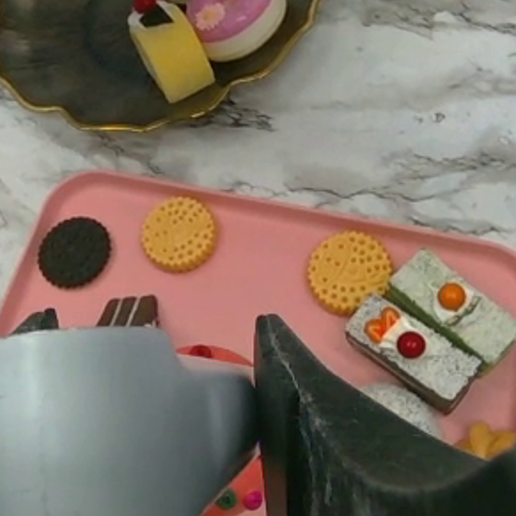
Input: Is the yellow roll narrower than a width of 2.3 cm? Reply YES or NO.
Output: NO
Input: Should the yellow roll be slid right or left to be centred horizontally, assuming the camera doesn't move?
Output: right
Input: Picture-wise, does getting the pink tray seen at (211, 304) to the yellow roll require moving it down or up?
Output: up
